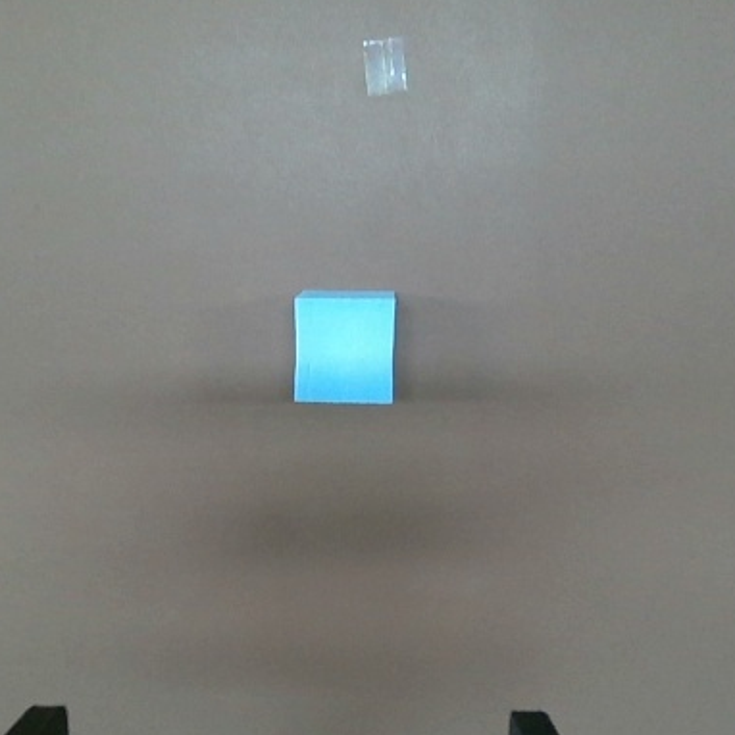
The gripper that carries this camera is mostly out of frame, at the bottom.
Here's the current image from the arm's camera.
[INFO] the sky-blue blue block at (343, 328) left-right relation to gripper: Right.
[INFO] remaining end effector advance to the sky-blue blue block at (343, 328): 10.8 in.
